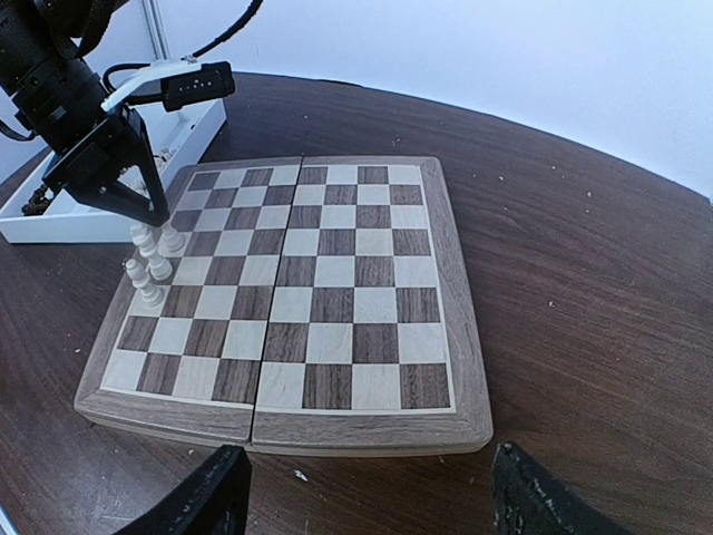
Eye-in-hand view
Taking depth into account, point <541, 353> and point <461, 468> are eleven centimetres apart.
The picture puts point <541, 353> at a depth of twenty-six centimetres.
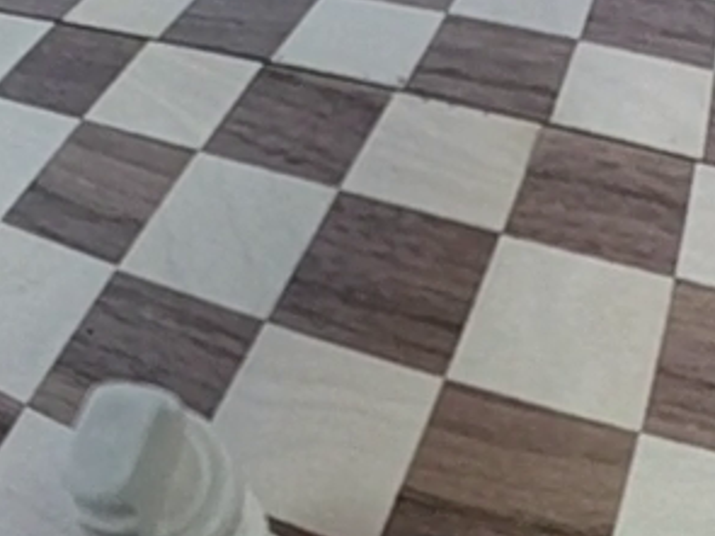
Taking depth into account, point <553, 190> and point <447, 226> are two centimetres apart.
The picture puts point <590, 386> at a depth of twelve centimetres.
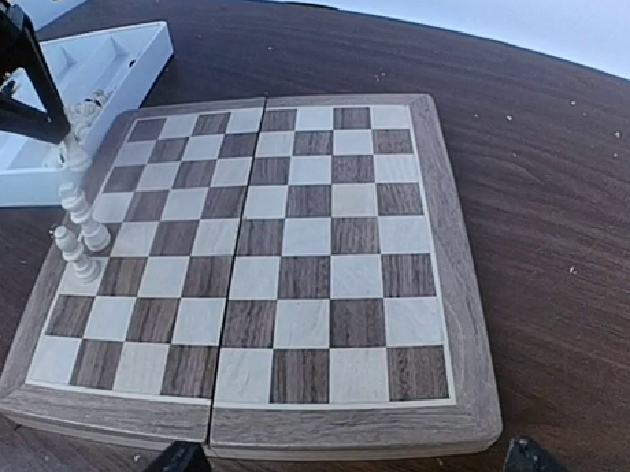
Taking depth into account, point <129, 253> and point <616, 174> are thirty-nine centimetres apart.
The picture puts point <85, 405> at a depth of twenty-two centimetres.
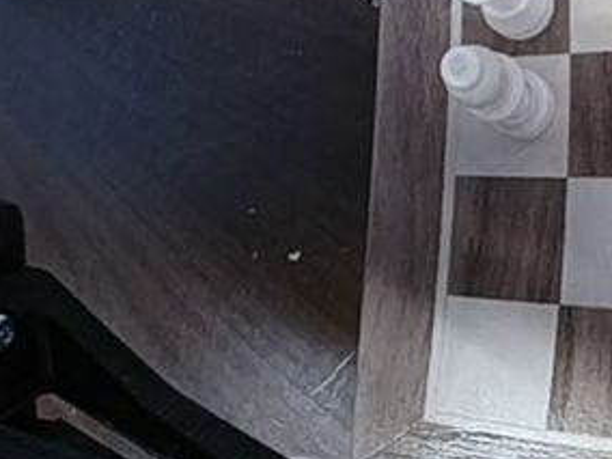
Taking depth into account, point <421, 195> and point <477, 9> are five centimetres apart.
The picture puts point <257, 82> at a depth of twenty-five centimetres.
